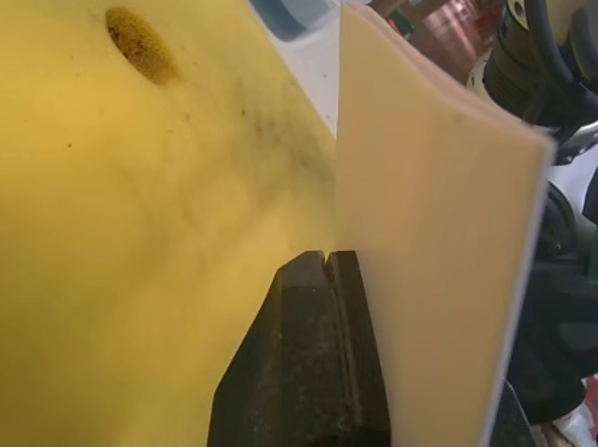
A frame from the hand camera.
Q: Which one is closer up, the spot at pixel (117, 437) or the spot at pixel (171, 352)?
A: spot at pixel (117, 437)
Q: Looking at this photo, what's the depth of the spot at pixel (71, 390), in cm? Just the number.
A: 15.0
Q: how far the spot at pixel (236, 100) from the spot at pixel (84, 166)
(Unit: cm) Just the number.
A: 12.3
